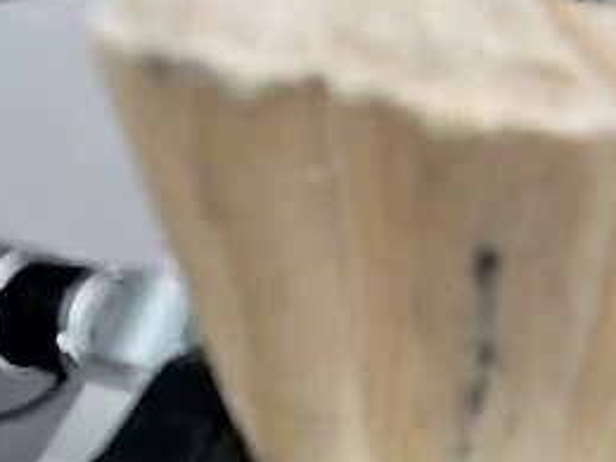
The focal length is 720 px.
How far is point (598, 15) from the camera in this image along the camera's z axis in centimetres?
6.6

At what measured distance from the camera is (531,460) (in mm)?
58

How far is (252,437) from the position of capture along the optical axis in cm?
6.5

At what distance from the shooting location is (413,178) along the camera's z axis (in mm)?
56

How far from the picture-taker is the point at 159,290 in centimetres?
35.9

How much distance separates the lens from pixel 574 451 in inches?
2.24

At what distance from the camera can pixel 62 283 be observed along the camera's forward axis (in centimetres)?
39.2

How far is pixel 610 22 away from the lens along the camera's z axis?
2.55 inches
